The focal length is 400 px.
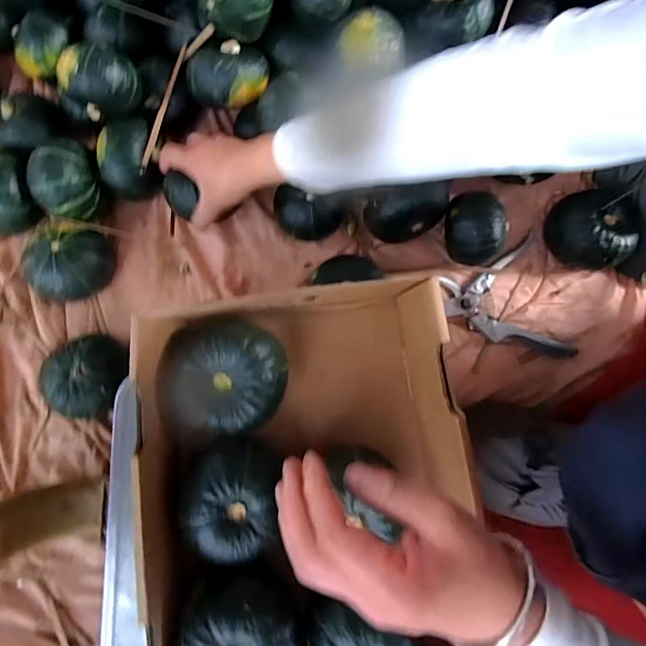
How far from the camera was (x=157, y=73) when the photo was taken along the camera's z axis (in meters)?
0.452

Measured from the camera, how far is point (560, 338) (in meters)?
0.533

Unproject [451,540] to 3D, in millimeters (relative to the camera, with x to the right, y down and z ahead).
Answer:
(64, 109, 217)

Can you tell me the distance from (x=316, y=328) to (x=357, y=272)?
0.109m

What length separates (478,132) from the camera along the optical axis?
274 mm

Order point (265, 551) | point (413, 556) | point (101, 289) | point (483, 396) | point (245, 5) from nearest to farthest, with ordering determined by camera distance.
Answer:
point (413, 556) → point (265, 551) → point (245, 5) → point (101, 289) → point (483, 396)

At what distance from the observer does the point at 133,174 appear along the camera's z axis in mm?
435

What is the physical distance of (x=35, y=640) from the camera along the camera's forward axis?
1.366 feet

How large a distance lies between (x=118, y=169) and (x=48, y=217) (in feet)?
0.321

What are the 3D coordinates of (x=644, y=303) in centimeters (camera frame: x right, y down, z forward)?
(40.4, -2.9, 54.4)

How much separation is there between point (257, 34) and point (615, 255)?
49.1cm

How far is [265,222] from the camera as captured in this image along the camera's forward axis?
51.3cm

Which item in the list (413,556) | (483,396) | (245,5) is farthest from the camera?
(483,396)

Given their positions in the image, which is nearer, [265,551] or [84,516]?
[265,551]

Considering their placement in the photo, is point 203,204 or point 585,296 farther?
point 585,296

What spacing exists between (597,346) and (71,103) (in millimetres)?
706

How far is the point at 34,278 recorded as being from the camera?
1.395 feet

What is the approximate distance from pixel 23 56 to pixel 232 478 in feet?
1.792

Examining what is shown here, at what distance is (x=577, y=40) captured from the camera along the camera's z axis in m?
0.205

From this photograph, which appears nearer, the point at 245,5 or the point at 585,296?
the point at 245,5

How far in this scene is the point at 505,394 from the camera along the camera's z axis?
1.725 feet

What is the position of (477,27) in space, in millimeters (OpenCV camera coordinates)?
(172, -333, 441)

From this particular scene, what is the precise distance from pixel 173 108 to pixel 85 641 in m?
0.616
